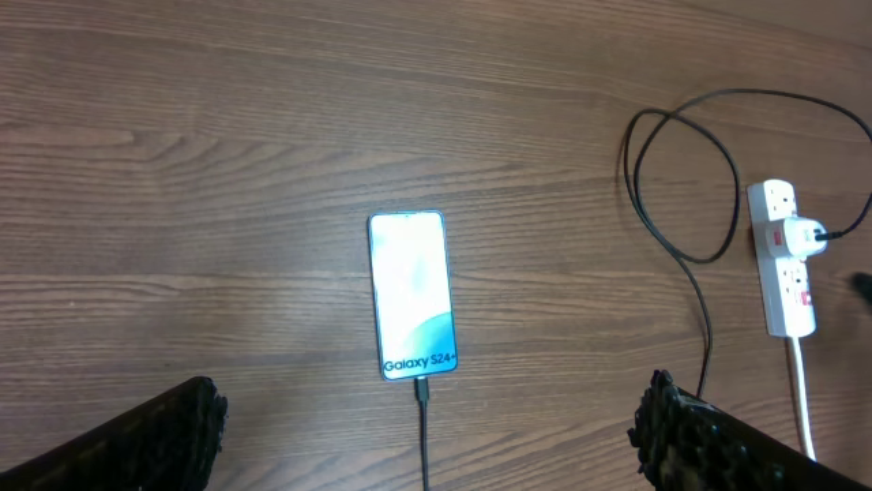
Q1. Can you tell whether the phone is broader than 3 centimeters? Write 1 for yes and 0 for no.
A1. 1

Q2. Which of the two, the phone or the socket, is further from the camera?
A2. the socket

Q3. What is the length of the phone at its widest or tallest, whichever is longer?
A3. approx. 15.7 centimeters

Q4. How far does the socket near [788, 307] sit from the phone near [406, 232]?
A4. approx. 50.7 centimeters

